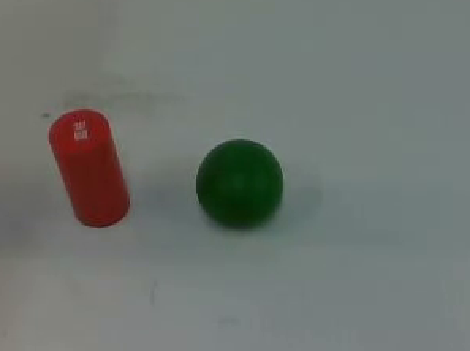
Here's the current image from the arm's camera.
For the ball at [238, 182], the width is 4 cm.
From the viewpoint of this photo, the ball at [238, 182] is 46 cm away.
